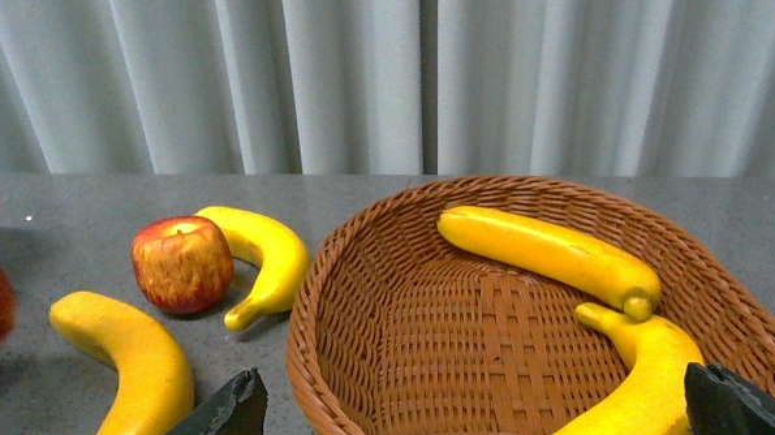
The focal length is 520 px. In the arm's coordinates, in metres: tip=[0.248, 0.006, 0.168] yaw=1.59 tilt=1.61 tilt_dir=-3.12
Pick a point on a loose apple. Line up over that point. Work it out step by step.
Loose apple: at (183, 263)
Spot straight below the gripper: below the picture
Gap right in the picture ≈ -0.177 m
Gap up in the picture ≈ 0.245 m
Picture right, in the arm's axes = (cos(yaw), sin(yaw)) = (cos(1.59), sin(1.59)) = (-0.019, 1.000)
Picture up, in the arm's axes = (-sin(yaw), cos(yaw)) = (-1.000, -0.019)
Move = gap right × picture right + gap up × picture up = -0.177 × (-0.019, 1.000) + 0.245 × (-1.000, -0.019) = (-0.242, -0.182) m
Goal = tip + move = (0.248, 0.006) + (-0.242, -0.182) = (0.006, -0.176) m
Length of the move = √((-0.242)² + (-0.182)²) = 0.303 m
Lined up before moving (within 0.02 m)? 0.303 ≥ 0.02, so no
